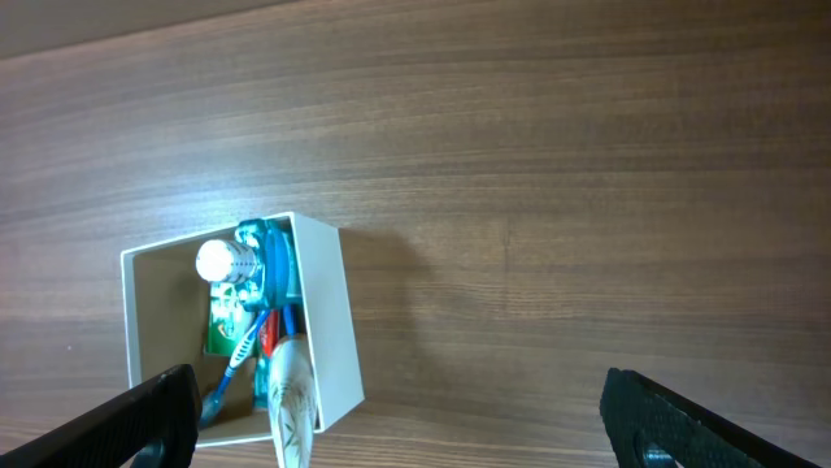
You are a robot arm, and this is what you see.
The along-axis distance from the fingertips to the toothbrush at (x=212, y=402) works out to 26 centimeters.
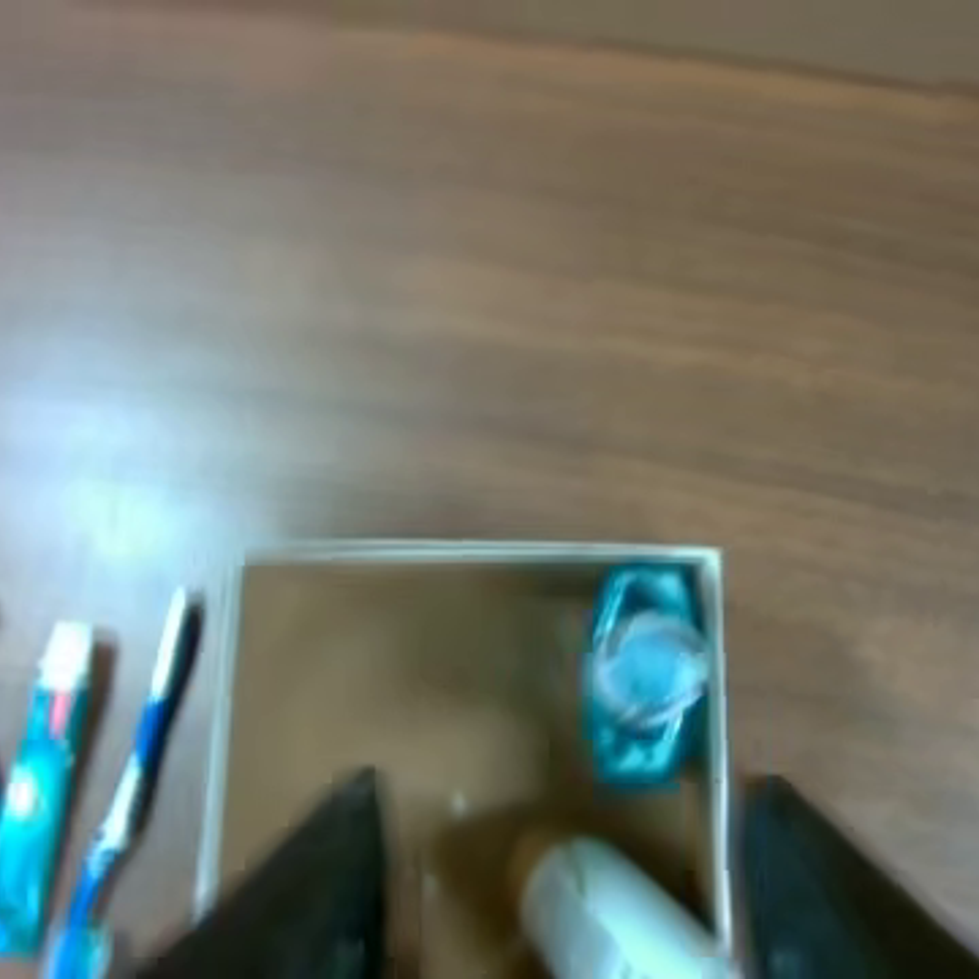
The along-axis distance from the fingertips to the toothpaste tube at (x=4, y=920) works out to 20 centimeters.
